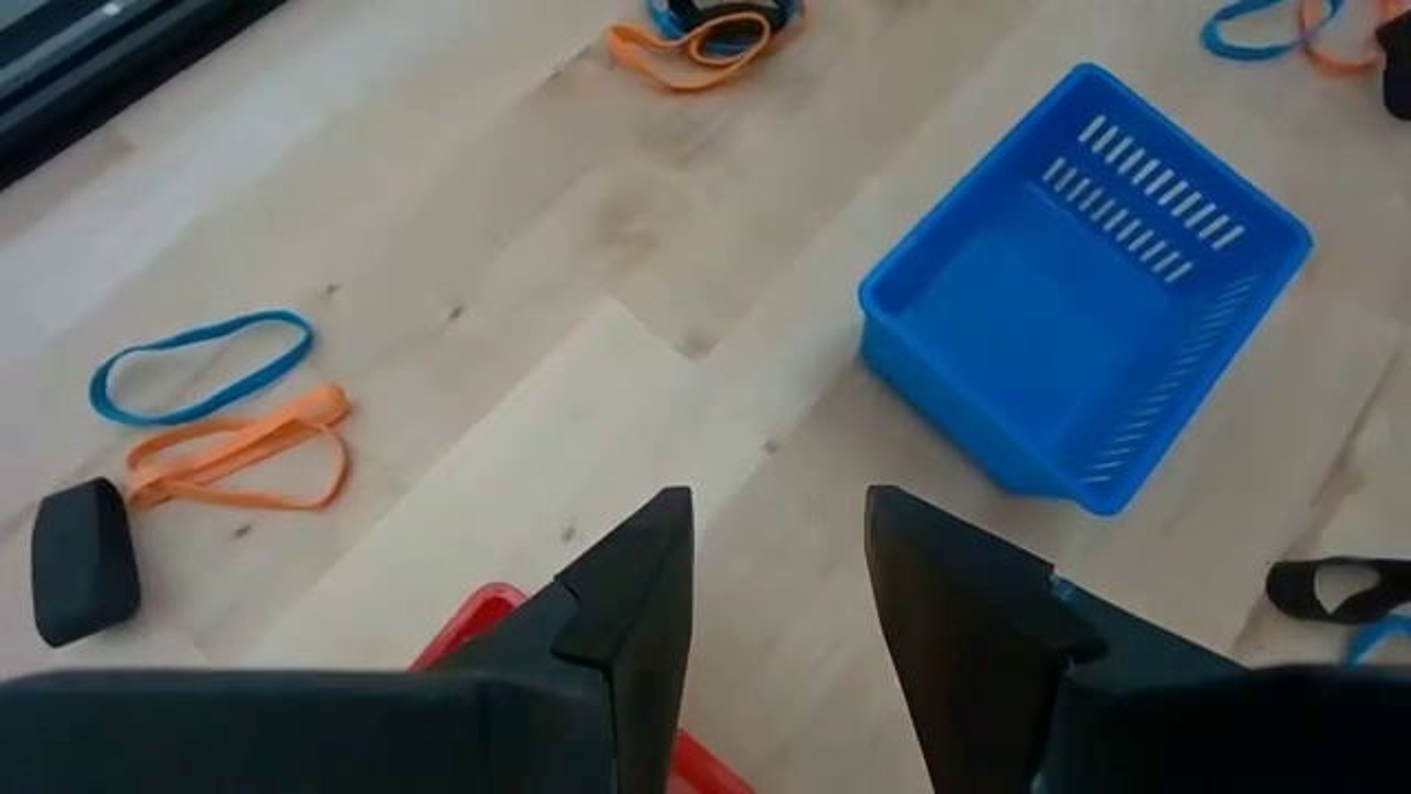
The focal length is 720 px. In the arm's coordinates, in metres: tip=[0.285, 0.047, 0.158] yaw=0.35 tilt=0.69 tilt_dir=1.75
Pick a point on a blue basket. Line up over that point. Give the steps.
Blue basket: pixel (1070, 296)
Where the gripper would land: (676, 598)
Error right in the picture: about 0.172 m
Error up in the picture: about 0.131 m
Picture right, in the arm's axes = (cos(yaw), sin(yaw)) = (cos(0.35), sin(0.35)) = (0.939, 0.343)
Picture up, in the arm's axes = (-sin(yaw), cos(yaw)) = (-0.343, 0.939)
Move = error right * picture right + error up * picture up = 0.172 * (0.939, 0.343) + 0.131 * (-0.343, 0.939) = (0.117, 0.182) m
Target = tip + move = (0.285, 0.047) + (0.117, 0.182) = (0.402, 0.229) m
Distance to move = sqrt(0.117^2 + 0.182^2) = 0.216 m
Lined up before the move (within 0.02 m)? 0.216 >= 0.02, so no
